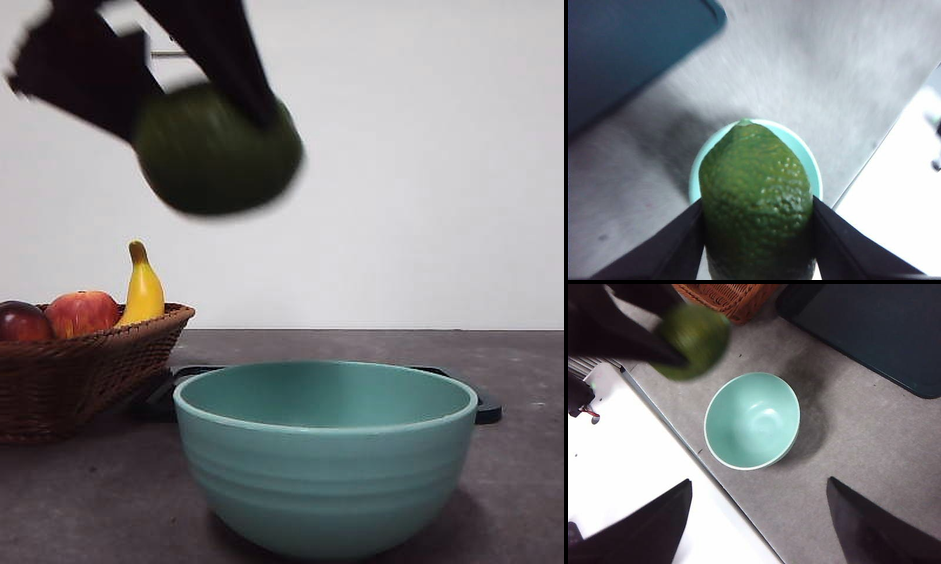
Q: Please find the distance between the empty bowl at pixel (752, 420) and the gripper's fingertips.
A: 23.9 cm
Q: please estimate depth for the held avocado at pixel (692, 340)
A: 15.8 cm
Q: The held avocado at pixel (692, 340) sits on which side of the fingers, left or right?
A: left
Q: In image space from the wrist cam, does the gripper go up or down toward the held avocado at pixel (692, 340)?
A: up
